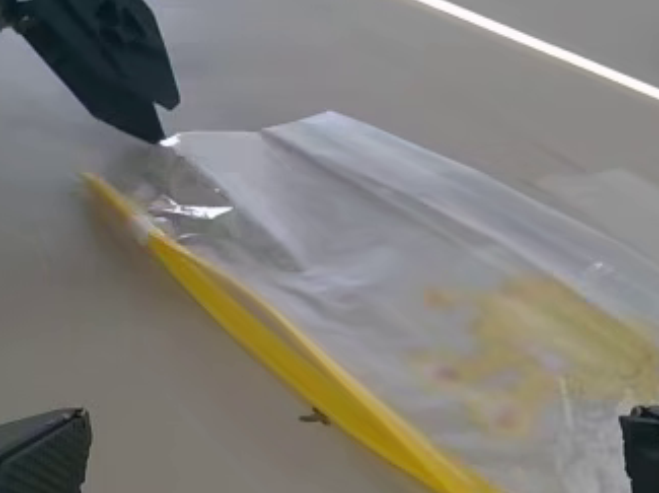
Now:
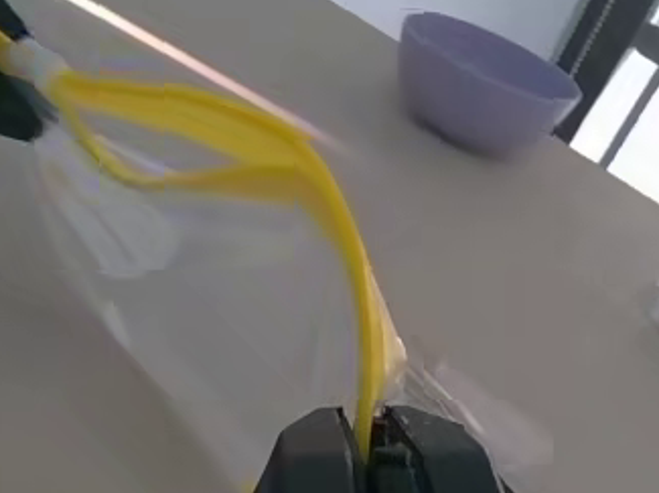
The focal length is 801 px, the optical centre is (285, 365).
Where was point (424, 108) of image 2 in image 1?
out of view
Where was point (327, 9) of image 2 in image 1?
out of view
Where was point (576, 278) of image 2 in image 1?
out of view
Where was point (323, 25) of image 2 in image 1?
out of view
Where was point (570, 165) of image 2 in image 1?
out of view
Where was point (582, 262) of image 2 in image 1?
out of view
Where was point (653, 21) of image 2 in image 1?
out of view
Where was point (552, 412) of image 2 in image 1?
out of view
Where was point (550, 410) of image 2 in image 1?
out of view
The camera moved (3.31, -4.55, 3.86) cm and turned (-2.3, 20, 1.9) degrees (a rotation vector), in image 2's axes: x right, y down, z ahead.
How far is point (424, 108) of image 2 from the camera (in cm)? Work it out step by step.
Match in image 1: out of view, so can't triangulate
Depth by eye ≈ 55.5 cm
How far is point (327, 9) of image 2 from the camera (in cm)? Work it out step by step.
Match in image 1: out of view, so can't triangulate
Depth by eye ≈ 75.7 cm
